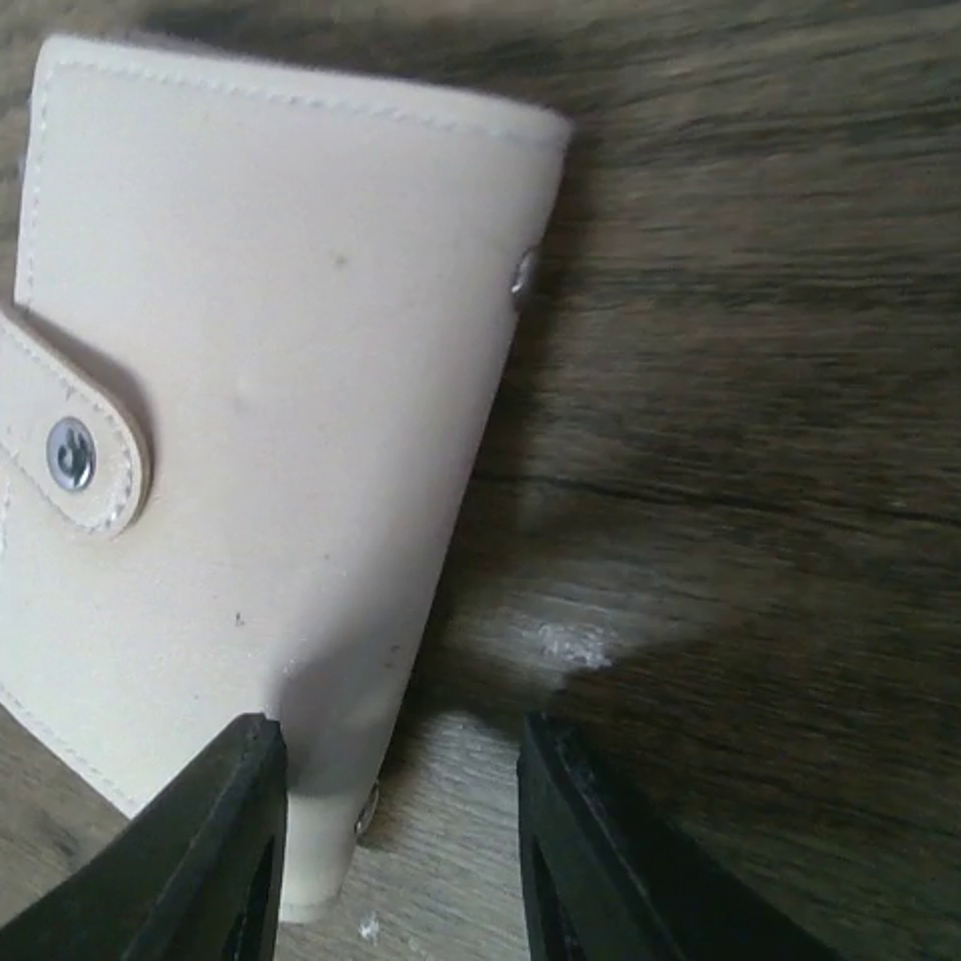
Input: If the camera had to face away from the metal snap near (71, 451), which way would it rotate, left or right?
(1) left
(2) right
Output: 2
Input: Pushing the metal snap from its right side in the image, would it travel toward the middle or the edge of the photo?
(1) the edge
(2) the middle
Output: 1
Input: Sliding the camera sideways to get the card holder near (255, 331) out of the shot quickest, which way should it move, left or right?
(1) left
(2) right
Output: 2
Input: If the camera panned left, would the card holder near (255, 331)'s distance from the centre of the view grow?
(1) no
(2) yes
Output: 1
